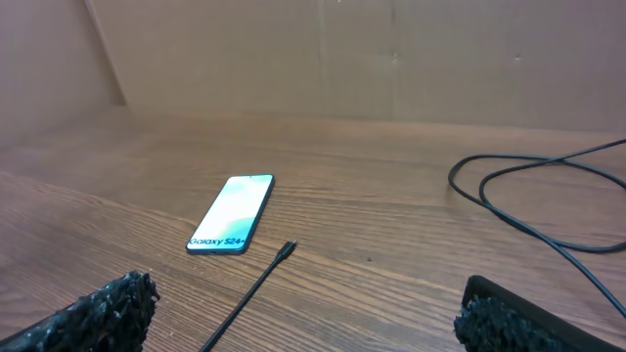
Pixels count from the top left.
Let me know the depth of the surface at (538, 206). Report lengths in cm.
36.0 cm.
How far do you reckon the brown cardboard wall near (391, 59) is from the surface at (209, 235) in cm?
43.3 cm.
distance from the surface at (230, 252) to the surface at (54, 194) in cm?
40.6 cm.
